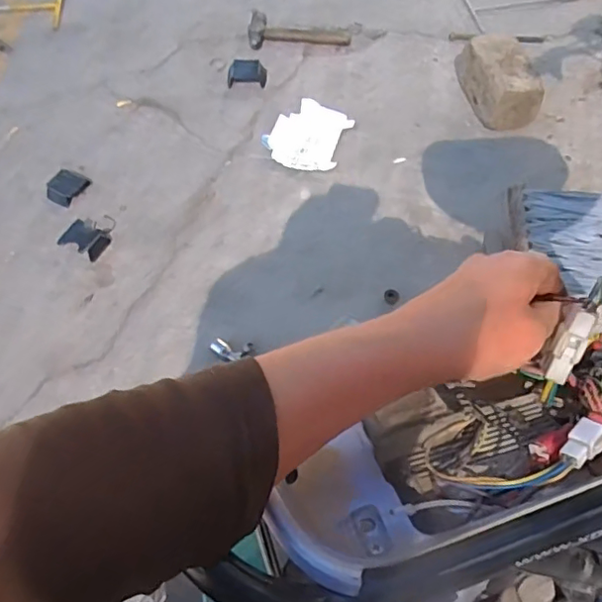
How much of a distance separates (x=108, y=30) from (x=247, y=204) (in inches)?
24.81

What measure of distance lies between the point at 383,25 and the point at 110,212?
0.803m

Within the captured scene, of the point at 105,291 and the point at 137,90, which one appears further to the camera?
the point at 137,90

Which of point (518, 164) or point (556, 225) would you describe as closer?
point (556, 225)

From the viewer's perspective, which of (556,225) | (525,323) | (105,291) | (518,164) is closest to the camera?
(525,323)

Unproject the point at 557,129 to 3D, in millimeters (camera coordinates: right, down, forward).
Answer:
(541, -361, 1172)

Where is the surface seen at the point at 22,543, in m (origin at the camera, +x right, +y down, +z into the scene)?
(-0.099, 0.086, 0.199)

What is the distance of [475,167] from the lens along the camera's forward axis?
3.643 feet

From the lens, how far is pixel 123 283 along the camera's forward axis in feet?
3.327

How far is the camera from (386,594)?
0.263 meters

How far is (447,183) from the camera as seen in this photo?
109.9 cm

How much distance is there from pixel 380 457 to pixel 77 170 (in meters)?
1.029

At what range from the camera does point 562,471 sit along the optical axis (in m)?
0.307

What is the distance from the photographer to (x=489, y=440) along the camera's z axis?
0.340m

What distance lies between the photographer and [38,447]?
0.687ft

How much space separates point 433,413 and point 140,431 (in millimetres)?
177

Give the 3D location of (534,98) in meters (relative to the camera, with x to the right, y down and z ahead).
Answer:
(0.463, -0.402, 1.106)

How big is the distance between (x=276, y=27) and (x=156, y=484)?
1332 mm

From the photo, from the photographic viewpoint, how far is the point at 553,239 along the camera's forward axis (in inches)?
34.29

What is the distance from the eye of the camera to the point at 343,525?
28.4 cm

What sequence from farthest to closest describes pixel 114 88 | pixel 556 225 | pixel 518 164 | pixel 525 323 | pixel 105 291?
pixel 114 88, pixel 518 164, pixel 105 291, pixel 556 225, pixel 525 323

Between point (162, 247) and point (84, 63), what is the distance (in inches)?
22.51

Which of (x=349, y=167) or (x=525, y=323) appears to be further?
(x=349, y=167)
